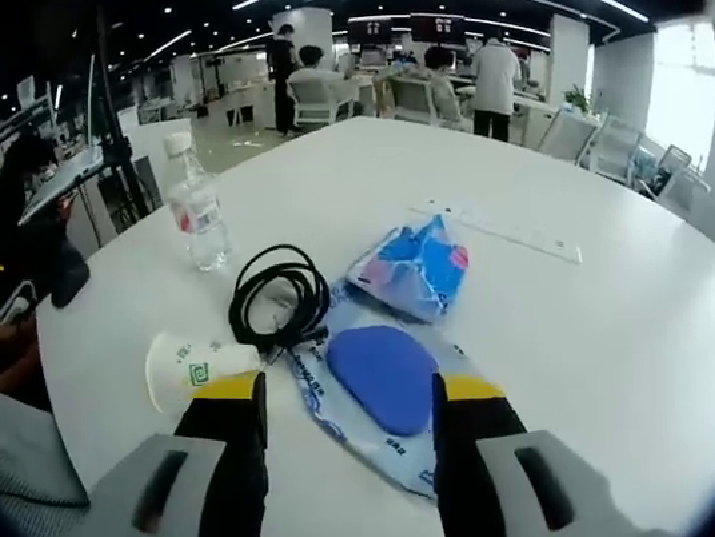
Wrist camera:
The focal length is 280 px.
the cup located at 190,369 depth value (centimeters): 17.0
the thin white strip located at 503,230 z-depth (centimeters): 39.2
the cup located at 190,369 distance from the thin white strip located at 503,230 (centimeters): 43.3
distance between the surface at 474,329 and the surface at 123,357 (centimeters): 38.3
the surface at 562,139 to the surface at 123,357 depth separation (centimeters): 78.3
